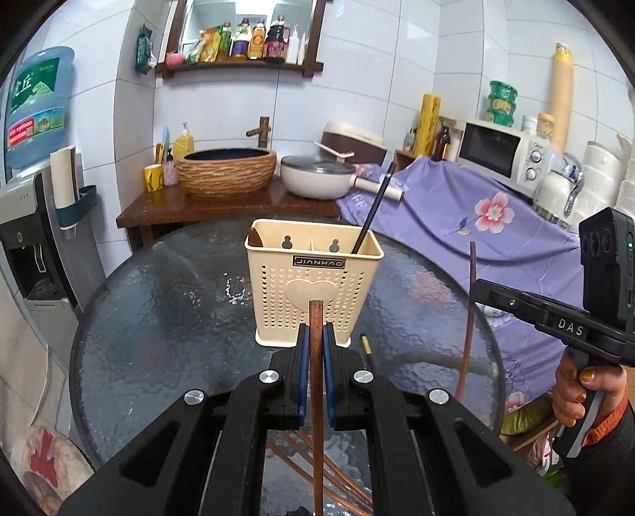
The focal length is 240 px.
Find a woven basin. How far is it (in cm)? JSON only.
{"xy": [217, 172], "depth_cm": 67.3}
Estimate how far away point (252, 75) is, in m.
0.827
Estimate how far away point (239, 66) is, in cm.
76.0
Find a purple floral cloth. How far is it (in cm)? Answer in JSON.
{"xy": [451, 206], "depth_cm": 83.9}
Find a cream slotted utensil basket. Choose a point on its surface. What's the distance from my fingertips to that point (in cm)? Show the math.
Where the fingertips would meet: at (316, 330), depth ≈ 13.1 cm
Cream slotted utensil basket: at (287, 278), depth ≈ 25.4 cm
Forward = object depth - fingertip depth = 25.4 - 13.1 = 12.3 cm
Right of the fingertips ≈ -3.0 cm
Down from the fingertips ≈ -2.3 cm
Straight-line distance = sqrt(forward^2 + right^2 + down^2) = sqrt(12.3^2 + (-3.0)^2 + (-2.3)^2) = 12.9 cm
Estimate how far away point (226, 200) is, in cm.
75.8
